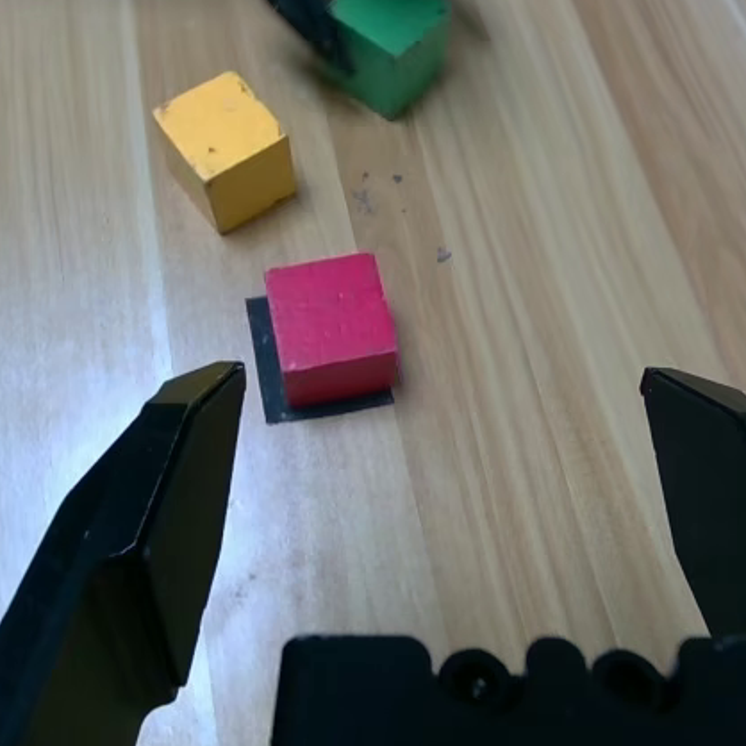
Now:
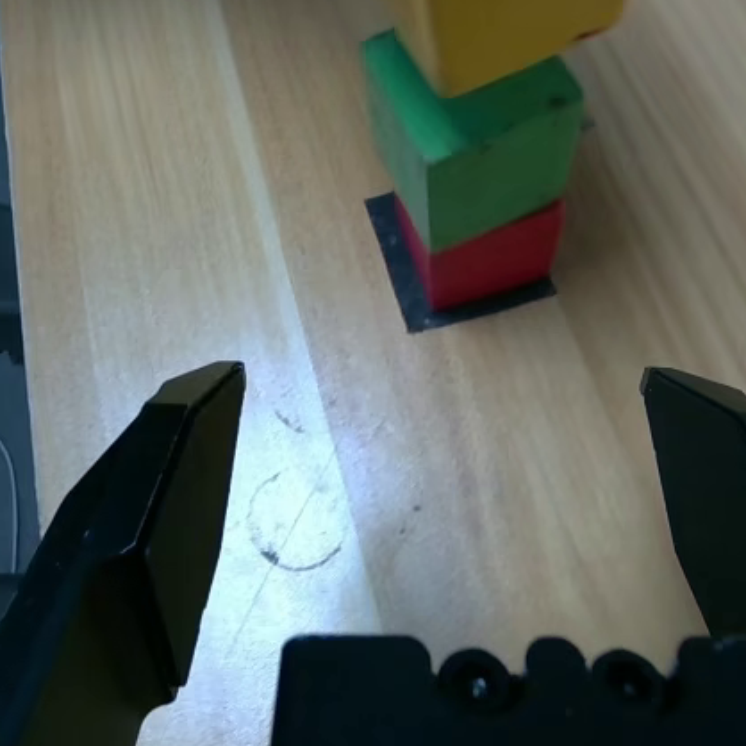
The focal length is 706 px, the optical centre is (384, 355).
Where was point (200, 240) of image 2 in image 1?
[96, 316]
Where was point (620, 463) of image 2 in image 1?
[421, 553]
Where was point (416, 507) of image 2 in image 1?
[252, 576]
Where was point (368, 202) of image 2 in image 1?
[248, 301]
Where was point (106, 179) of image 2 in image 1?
[16, 246]
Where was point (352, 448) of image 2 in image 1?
hidden
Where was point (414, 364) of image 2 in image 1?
[267, 452]
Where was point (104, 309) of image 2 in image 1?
[1, 370]
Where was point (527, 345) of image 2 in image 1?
[363, 445]
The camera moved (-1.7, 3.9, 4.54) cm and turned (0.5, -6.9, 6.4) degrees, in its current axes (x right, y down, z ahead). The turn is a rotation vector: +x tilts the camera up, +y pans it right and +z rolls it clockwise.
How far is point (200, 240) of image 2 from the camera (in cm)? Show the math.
Same point in image 1: (96, 316)
Lens distortion: small
With the camera's turn undone = (96, 316) rotated by (-0.5, 6.9, -6.4) degrees = (189, 350)
Parallax in y = 350 - 240 = 110 px
Pixels from centre = 350 - 355 = -5 px
Depth = (focal length × move down - pixels from centre × move ahead) / parallax = (706 × 3.9 - (-5) × 4.54) / 110 = (2753.4 - (-22.7)) / 110 = 2776.1 / 110 = 25.2 cm
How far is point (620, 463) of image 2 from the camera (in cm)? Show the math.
Same point in image 1: (421, 553)
Lens distortion: small
With the camera's turn undone = (421, 553) rotated by (-0.5, 6.9, -6.4) degrees = (530, 553)
Parallax in x = 530 - 620 = -90 px
Pixels from centre = 530 - 384 = 146 px
Depth = (focal length × move right - pixels from centre × move ahead) / parallax = (706 × (-1.7) - 146 × 4.54) / (-90) = (-1200.2 - 662.84) / (-90) = -1863.04 / (-90) = 20.7 cm
